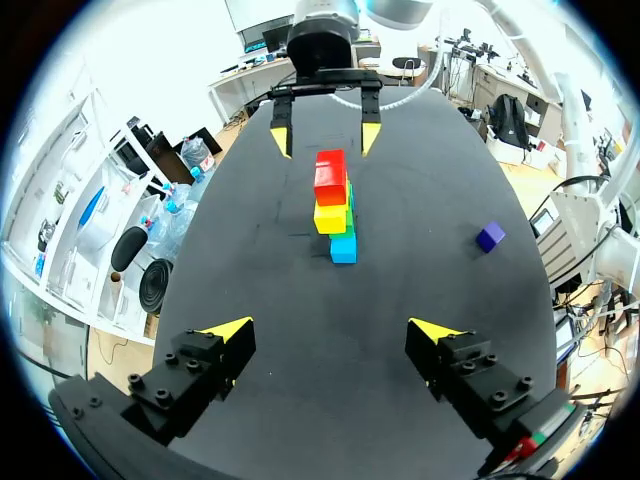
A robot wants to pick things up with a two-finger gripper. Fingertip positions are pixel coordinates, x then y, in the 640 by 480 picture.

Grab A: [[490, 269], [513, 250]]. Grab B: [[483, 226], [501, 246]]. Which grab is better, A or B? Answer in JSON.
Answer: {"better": "B", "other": "misses"}

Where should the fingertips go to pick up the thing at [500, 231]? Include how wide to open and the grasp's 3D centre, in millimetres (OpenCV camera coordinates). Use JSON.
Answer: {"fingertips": [[474, 223], [503, 257]], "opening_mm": 71, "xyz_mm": [241, -7, 252]}

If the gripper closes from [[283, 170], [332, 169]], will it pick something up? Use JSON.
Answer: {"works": false, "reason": "finger_hits_object"}

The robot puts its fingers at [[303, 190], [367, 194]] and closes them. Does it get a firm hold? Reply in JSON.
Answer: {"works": true}

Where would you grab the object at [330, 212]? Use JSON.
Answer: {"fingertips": [[311, 193], [357, 191]]}

